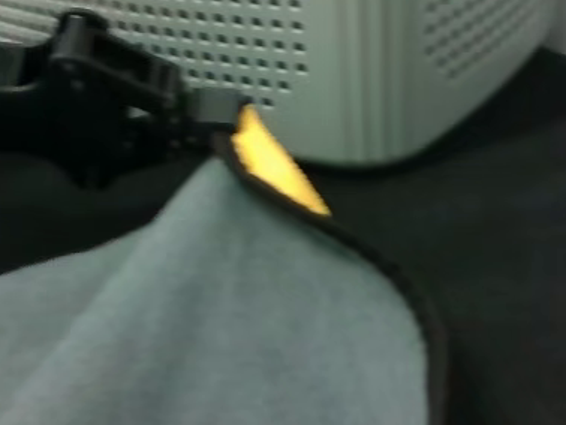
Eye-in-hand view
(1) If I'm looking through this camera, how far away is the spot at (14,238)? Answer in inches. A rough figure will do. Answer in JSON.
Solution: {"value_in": 16}
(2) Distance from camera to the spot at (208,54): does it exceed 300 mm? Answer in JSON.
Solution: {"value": true}
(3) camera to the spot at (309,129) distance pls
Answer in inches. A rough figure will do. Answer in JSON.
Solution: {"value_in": 17}
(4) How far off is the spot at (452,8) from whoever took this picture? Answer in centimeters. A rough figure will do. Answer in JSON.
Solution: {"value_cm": 41}
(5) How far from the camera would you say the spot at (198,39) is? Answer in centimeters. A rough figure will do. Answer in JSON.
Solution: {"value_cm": 43}
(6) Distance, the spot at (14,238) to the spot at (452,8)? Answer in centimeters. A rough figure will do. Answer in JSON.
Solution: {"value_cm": 22}
